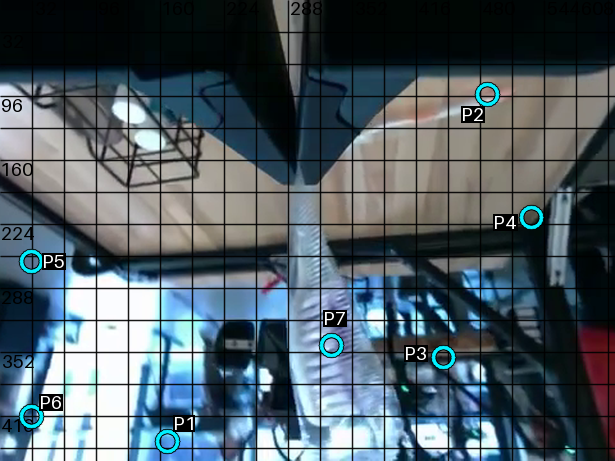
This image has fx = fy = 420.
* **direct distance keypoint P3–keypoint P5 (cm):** 252.1
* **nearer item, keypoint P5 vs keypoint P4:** keypoint P4
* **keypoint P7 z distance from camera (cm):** 11.0
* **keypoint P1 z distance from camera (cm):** 426.9
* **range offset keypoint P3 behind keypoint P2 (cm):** 119.7
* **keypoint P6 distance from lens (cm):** 350.3
